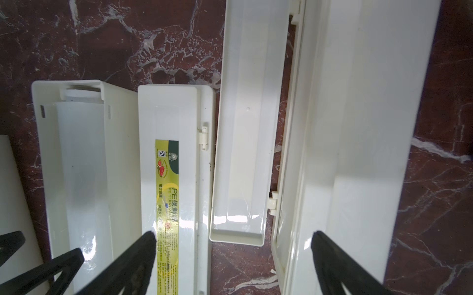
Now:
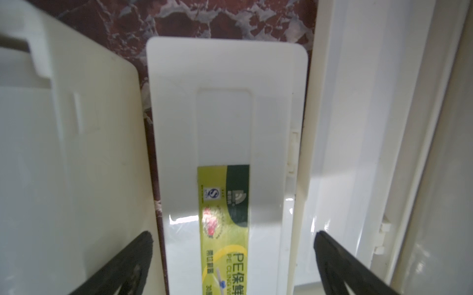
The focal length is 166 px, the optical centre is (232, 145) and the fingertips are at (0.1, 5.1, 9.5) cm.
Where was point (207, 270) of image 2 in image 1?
[159, 195]
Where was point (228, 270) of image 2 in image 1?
[169, 197]
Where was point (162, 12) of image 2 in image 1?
[154, 70]
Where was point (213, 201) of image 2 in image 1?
[162, 157]
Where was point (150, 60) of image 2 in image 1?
[138, 94]
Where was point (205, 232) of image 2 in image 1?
[158, 173]
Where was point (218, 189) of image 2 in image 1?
[164, 152]
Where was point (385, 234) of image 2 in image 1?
[276, 201]
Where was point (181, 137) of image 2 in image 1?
[149, 125]
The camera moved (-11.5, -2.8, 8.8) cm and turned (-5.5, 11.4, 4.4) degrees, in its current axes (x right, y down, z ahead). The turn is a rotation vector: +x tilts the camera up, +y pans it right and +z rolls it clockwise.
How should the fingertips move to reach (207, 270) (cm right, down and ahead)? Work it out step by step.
Same point in image 1: (159, 195)
Lens distortion: small
With the camera's turn undone = (159, 195) rotated by (5.5, -11.4, -4.4) degrees = (122, 190)
Disparity in x = 122 - 207 = -85 px
Pixels from centre = 122 - 232 = -110 px
Depth = (focal length * move right - pixels from centre * move ahead) / disparity = (166 * (-11.5) - (-110) * 8.8) / (-85) = (-1909 - (-968)) / (-85) = -941 / (-85) = 11.1 cm
Right of the camera ≈ -1.7 cm
Down from the camera ≈ 7.8 cm
Offset = (right, down, depth) - fingertips = (-1.7, 7.8, 11.1) - (0.1, 5.1, 9.5) = (-1.8, 2.7, 1.6) cm
Between the fingers? no
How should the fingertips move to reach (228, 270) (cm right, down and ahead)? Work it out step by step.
Same point in image 1: (169, 197)
Lens distortion: small
With the camera's turn undone = (169, 197) rotated by (5.5, -11.4, -4.4) degrees = (134, 190)
Disparity in x = 134 - 228 = -94 px
Pixels from centre = 134 - 232 = -98 px
Depth = (focal length * move right - pixels from centre * move ahead) / disparity = (166 * (-11.5) - (-98) * 8.8) / (-94) = (-1909 - (-862.4)) / (-94) = -1046.6 / (-94) = 11.1 cm
Right of the camera ≈ -0.2 cm
Down from the camera ≈ 7.8 cm
Offset = (right, down, depth) - fingertips = (-0.2, 7.8, 11.1) - (0.1, 5.1, 9.5) = (-0.3, 2.7, 1.6) cm
Between the fingers? no
